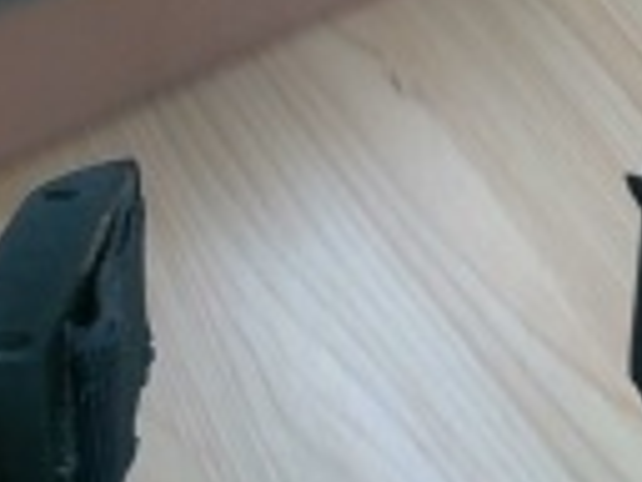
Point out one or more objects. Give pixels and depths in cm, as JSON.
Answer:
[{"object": "bin wall", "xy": [67, 37], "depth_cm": 20.8}]

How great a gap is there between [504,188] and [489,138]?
0.57 inches

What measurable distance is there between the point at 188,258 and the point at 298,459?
0.05 metres

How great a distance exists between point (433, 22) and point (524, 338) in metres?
0.09

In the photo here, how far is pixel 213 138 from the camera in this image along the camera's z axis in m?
0.26

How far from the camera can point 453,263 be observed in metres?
0.26

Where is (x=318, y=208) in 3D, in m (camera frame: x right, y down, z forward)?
(-0.001, -0.008, 0.260)

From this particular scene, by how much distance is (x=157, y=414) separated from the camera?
231 millimetres

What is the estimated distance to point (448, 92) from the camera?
0.28 meters

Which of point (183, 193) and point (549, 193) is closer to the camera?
point (183, 193)

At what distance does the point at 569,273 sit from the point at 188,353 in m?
0.10

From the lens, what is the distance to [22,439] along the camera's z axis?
0.215 feet

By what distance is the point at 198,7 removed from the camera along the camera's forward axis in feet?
0.75

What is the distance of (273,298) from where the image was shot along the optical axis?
24.8 cm

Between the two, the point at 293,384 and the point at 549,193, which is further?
the point at 549,193

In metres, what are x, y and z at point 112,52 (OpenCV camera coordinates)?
(-0.044, -0.040, 0.225)

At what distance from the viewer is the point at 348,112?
273mm
